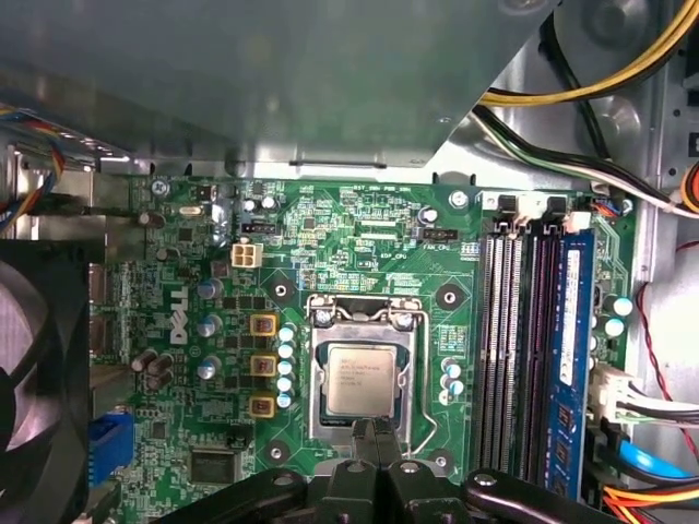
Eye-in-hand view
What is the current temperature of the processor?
The photo cannot show that.
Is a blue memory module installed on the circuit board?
Yes, it is.
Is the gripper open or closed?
It appears closed.
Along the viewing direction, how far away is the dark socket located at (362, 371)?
About 0.190m
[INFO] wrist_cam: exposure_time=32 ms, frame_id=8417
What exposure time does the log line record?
32 ms
